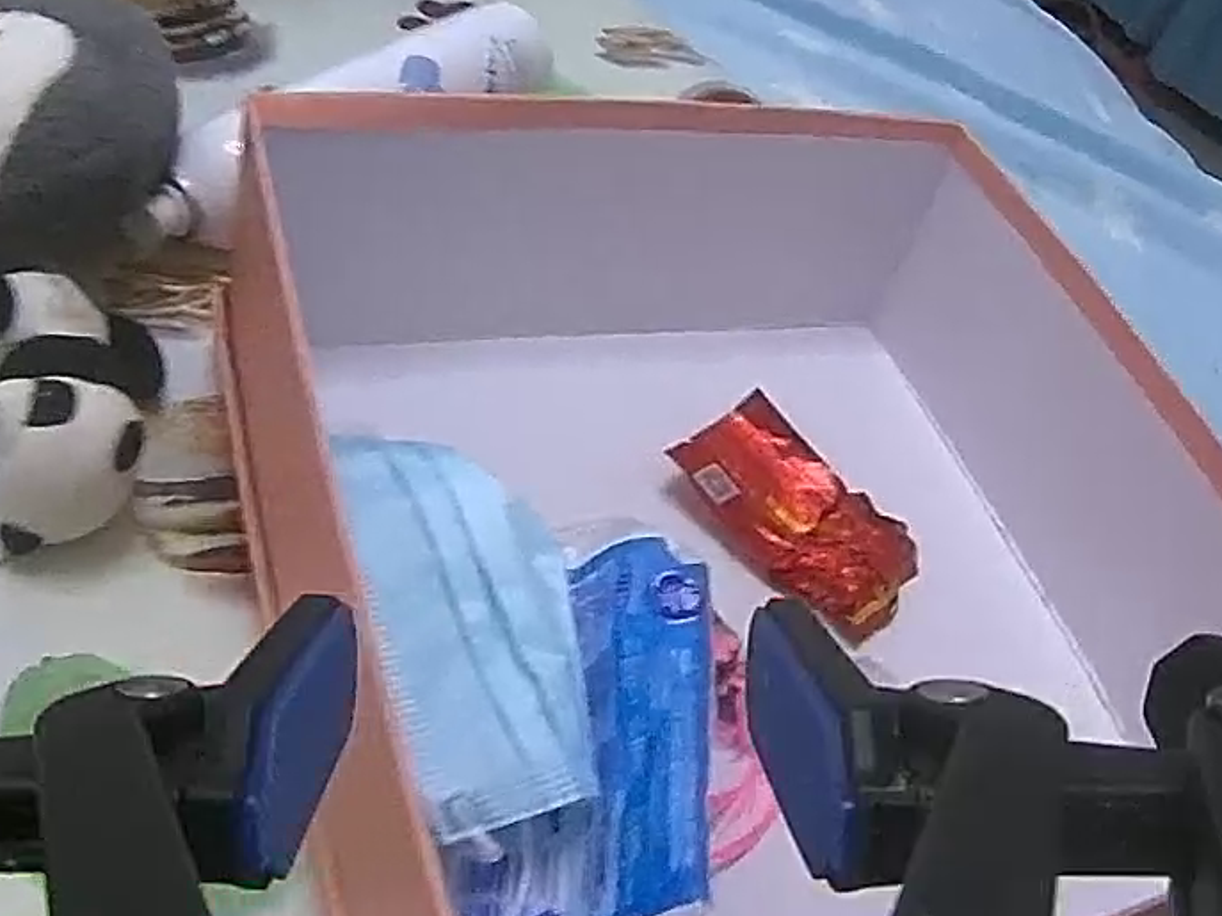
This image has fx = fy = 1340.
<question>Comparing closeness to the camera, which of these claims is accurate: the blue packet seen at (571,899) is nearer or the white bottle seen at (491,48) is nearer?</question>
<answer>The blue packet is nearer.</answer>
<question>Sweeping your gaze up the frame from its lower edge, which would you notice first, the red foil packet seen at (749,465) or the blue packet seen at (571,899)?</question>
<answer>The blue packet.</answer>
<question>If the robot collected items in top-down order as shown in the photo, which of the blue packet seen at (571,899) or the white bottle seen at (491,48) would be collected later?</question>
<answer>The blue packet.</answer>
